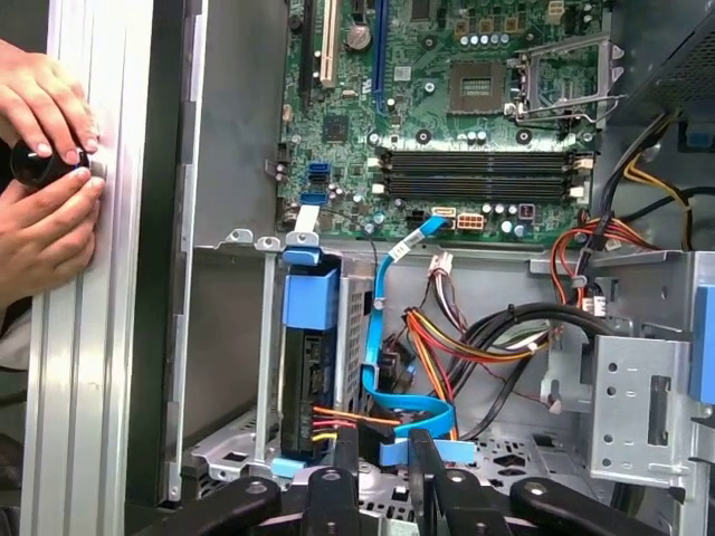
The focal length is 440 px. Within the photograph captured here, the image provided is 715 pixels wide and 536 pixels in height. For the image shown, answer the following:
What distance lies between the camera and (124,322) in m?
0.425

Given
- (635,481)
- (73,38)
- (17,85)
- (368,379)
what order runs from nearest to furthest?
(635,481) < (368,379) < (17,85) < (73,38)

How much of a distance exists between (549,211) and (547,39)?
129 millimetres

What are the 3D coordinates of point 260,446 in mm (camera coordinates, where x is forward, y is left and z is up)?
(228, 50, -89)

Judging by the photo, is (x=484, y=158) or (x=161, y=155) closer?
(x=161, y=155)

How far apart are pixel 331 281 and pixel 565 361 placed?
16.8 cm

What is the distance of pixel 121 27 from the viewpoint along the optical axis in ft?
1.403

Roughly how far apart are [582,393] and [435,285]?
0.404 ft

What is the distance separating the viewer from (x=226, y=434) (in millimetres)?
263

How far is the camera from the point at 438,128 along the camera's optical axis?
345mm

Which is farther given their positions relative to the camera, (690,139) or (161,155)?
(690,139)

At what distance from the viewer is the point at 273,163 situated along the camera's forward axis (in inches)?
14.42

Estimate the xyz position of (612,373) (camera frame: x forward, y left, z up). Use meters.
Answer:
(0.184, -0.107, -0.042)

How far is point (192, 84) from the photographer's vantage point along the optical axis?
8.80 inches

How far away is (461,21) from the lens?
0.341 m

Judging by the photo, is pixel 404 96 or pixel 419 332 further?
pixel 404 96

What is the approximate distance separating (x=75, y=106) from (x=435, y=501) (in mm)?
457

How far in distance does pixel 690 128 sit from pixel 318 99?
278mm

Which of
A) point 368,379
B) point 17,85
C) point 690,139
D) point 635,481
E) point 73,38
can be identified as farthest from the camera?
point 73,38

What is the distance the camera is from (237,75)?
1.016 feet

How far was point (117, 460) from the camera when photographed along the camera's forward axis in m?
0.427

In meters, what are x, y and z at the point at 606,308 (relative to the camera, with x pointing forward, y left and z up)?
(0.280, -0.158, -0.022)

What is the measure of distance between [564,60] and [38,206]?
452 mm
